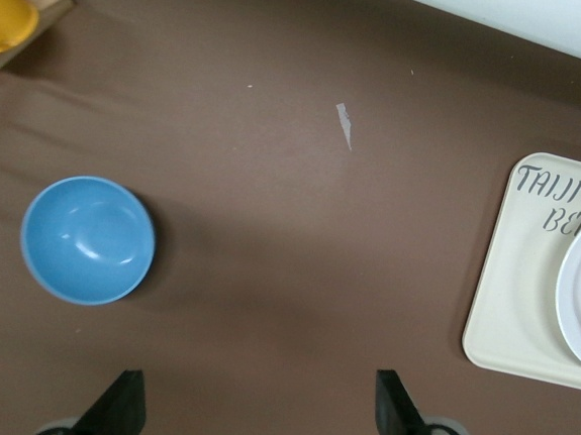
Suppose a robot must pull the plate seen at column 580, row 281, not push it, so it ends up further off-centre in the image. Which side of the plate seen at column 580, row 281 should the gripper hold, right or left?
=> right
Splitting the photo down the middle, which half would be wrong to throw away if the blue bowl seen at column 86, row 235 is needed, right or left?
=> left
